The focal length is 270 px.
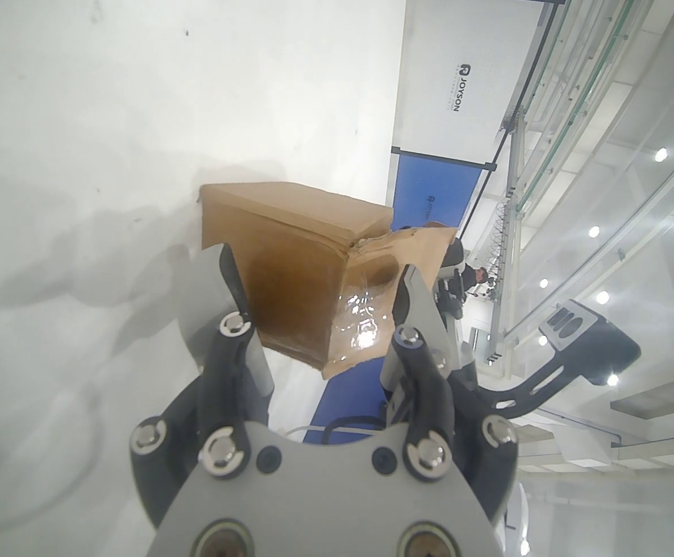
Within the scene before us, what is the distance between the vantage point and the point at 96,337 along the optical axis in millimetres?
101

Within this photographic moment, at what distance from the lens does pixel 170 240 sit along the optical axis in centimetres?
12.0

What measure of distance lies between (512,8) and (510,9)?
0.069ft

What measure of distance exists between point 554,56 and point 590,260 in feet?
10.316

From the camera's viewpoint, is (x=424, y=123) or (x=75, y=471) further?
(x=424, y=123)

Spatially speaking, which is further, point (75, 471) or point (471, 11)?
point (471, 11)

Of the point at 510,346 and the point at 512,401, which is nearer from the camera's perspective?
the point at 512,401

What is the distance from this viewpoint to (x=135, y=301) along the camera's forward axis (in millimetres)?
113

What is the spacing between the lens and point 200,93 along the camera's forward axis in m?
0.110

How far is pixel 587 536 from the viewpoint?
3.677m

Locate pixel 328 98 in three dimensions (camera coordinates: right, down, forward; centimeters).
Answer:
(-0.7, -14.9, 21.9)

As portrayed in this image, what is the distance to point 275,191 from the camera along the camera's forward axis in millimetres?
148

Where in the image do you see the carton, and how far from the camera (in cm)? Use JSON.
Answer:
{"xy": [299, 246], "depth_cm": 11.5}

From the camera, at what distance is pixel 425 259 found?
0.152 m

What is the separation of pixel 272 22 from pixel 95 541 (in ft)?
0.951

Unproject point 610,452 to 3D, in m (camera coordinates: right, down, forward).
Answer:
(4.477, 2.855, 4.172)

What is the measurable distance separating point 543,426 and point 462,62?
6.303 meters

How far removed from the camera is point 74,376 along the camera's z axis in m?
0.097
